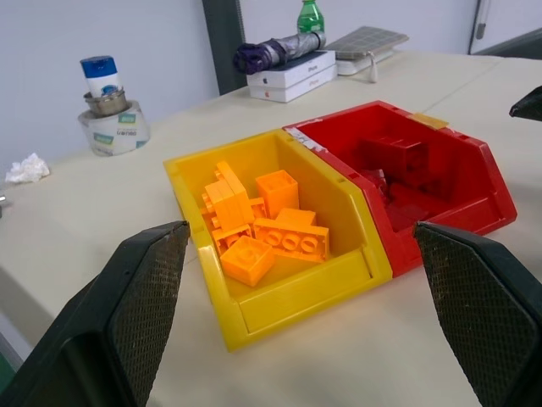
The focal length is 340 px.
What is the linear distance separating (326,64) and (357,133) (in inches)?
15.20

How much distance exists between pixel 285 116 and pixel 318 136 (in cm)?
23.5

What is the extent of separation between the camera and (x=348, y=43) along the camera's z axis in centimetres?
72.0

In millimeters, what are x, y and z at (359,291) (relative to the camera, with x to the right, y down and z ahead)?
(58, 56, 218)

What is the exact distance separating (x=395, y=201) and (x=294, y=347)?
0.15 metres

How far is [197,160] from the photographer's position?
30.4cm

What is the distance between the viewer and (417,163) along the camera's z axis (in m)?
0.30

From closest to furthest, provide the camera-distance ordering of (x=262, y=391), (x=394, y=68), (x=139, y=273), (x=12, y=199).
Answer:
(x=139, y=273)
(x=262, y=391)
(x=12, y=199)
(x=394, y=68)

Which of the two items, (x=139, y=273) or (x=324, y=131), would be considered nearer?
(x=139, y=273)

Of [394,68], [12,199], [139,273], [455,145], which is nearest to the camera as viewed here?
[139,273]

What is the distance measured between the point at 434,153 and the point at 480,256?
0.25m

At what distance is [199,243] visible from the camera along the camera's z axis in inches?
7.98

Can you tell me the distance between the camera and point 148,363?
2.77 inches

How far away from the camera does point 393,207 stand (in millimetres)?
286

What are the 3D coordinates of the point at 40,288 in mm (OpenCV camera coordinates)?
(-205, 74, 294)

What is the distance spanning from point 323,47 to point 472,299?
0.73 m

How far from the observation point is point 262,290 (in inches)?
8.15

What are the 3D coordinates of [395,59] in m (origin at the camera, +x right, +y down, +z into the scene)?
(0.290, -0.340, 0.775)

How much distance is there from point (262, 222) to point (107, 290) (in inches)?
8.37

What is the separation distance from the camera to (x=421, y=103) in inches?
20.91

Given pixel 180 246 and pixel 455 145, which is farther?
pixel 455 145

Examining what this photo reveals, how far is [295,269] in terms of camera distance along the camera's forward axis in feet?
0.87

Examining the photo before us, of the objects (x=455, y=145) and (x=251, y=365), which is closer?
(x=251, y=365)
